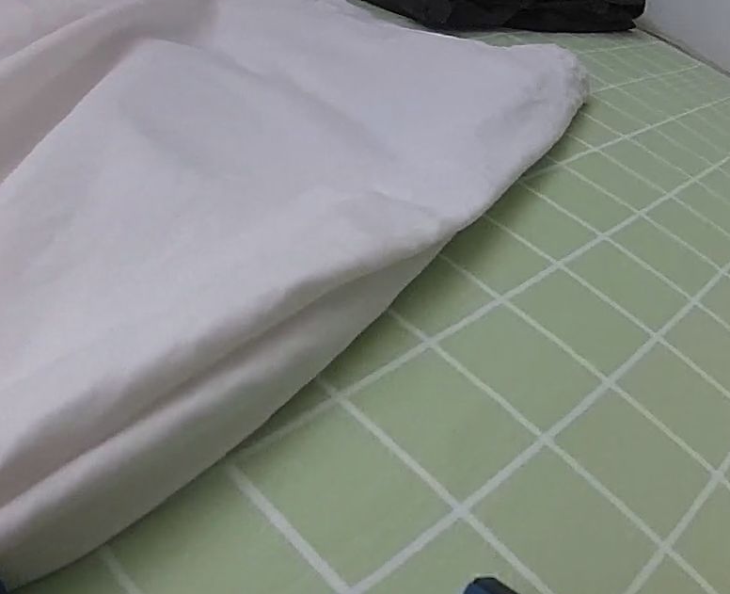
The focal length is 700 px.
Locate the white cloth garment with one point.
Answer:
(1,249)

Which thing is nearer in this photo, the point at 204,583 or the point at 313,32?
the point at 204,583

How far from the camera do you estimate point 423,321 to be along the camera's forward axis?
0.718ft

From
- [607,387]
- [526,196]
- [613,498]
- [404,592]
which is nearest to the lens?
[404,592]

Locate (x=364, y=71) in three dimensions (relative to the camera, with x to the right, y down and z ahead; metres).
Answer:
(0.003, -0.117, 0.354)

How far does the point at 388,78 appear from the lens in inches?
13.81

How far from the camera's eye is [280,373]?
0.171 metres

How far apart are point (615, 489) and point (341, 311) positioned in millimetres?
89

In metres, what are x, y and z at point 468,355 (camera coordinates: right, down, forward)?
(0.031, 0.017, 0.210)

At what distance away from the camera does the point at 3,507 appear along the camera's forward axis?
10.9cm

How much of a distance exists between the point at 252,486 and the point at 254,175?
127mm

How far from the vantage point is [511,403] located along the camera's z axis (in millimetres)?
197

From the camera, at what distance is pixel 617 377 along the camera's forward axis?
0.213 m

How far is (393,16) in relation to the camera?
1.551 feet

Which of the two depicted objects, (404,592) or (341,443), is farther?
(341,443)

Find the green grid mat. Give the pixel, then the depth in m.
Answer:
[602,372], 0.214 m

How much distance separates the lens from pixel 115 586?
0.444 feet

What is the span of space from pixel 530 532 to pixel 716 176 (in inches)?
11.10

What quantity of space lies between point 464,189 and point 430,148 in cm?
3.6
